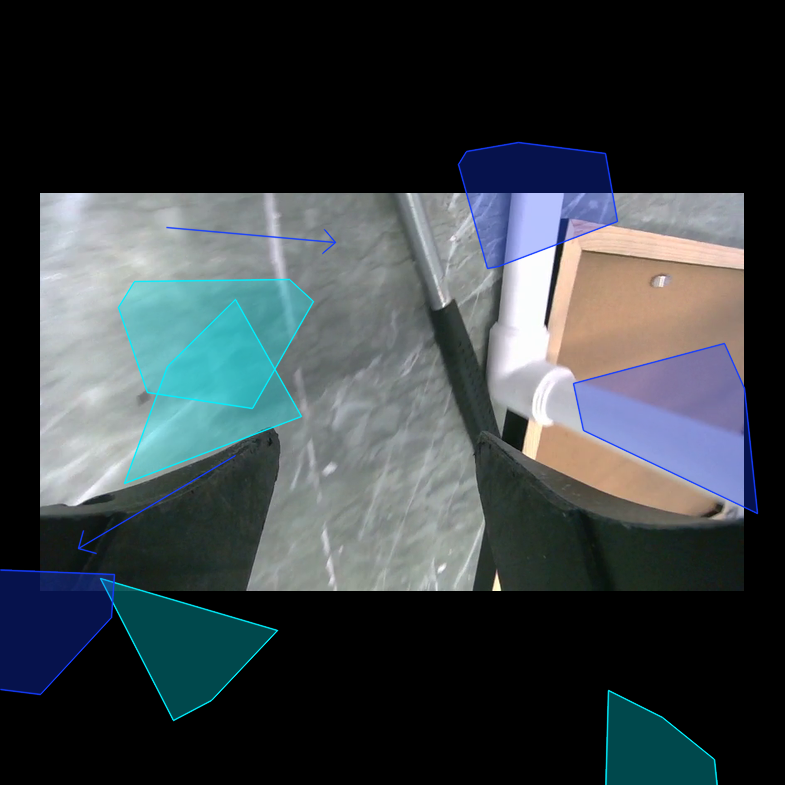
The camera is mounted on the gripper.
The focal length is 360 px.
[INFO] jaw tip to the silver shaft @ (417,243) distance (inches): 3.9
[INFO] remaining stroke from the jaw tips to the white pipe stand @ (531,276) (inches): 3.5
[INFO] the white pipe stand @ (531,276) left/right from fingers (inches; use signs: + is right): 3.1
